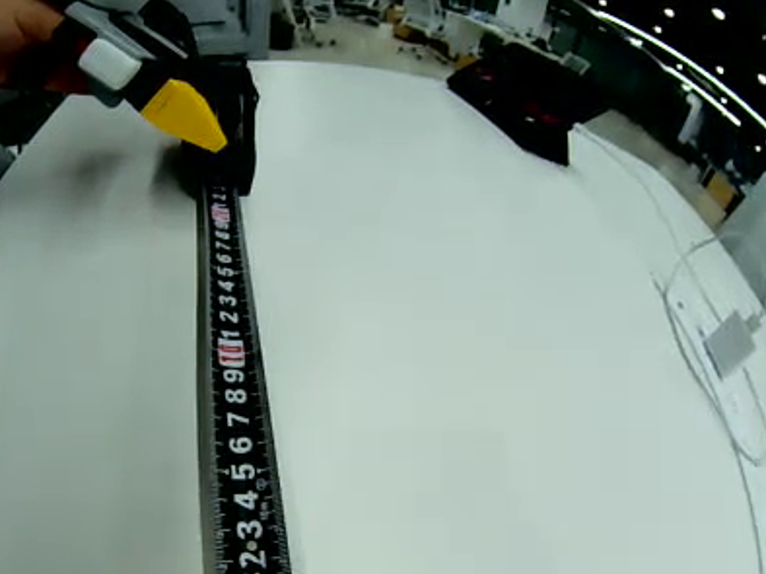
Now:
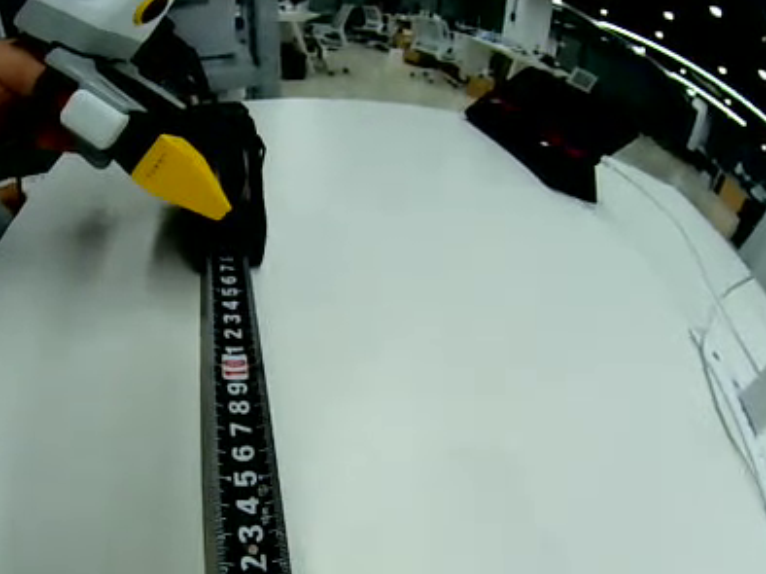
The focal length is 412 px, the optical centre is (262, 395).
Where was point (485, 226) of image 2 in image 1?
[459, 177]
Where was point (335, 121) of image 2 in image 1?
[322, 83]
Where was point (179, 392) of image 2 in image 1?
[178, 295]
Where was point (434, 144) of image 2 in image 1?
[416, 107]
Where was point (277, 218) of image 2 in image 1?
[267, 160]
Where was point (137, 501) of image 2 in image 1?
[138, 387]
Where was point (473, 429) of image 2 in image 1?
[446, 336]
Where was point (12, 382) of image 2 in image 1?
[17, 295]
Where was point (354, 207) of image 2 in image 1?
[338, 154]
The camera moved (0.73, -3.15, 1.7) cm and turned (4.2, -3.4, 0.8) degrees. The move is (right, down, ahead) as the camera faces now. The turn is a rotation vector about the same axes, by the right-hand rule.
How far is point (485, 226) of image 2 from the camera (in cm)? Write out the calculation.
In image 1: (459, 177)
Lens distortion: too large to triangulate
Depth ≈ 25.3 cm
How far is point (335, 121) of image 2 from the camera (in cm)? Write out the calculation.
In image 1: (322, 83)
Lens distortion: too large to triangulate
Depth ≈ 36.6 cm
